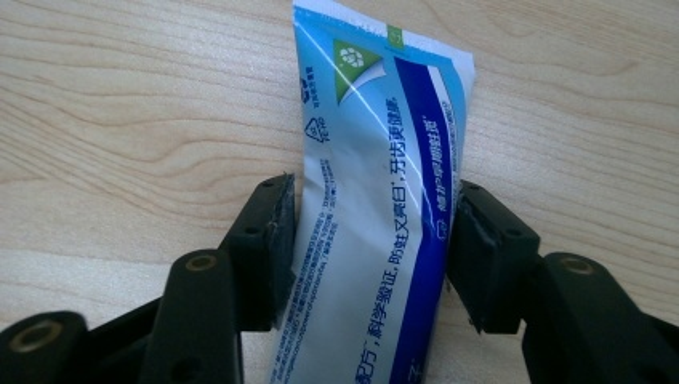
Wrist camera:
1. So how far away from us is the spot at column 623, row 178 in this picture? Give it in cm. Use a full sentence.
The spot at column 623, row 178 is at a depth of 11.3 cm.
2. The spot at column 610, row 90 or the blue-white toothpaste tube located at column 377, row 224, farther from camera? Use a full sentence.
Of the spot at column 610, row 90 and the blue-white toothpaste tube located at column 377, row 224, the one with the larger depth is the spot at column 610, row 90.
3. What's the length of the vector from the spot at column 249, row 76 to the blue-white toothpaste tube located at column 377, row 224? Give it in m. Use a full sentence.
The distance from the spot at column 249, row 76 to the blue-white toothpaste tube located at column 377, row 224 is 0.073 m.
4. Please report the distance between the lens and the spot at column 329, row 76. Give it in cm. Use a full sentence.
The spot at column 329, row 76 has a depth from the camera of 7.0 cm.
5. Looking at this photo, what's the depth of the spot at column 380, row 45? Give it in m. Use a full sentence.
Relative to the camera, the spot at column 380, row 45 sits at a depth of 0.074 m.
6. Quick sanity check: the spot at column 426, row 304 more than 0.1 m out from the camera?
no
